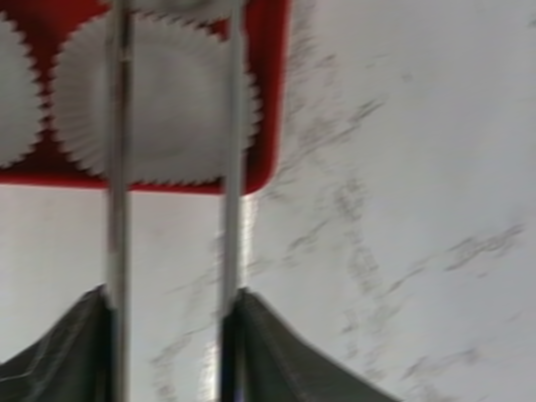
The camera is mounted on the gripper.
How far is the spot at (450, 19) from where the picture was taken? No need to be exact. 0.28 m.
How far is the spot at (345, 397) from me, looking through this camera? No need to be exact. Close to 0.09 m.
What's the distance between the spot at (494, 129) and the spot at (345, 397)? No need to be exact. They're about 0.23 m apart.
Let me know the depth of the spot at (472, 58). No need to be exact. Roughly 0.28 m.
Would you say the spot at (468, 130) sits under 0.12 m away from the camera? No.
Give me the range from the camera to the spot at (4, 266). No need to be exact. 0.26 m from the camera.
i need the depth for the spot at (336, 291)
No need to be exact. Estimated at 0.29 m.
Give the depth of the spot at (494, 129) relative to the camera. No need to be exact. I'd estimate 0.29 m.
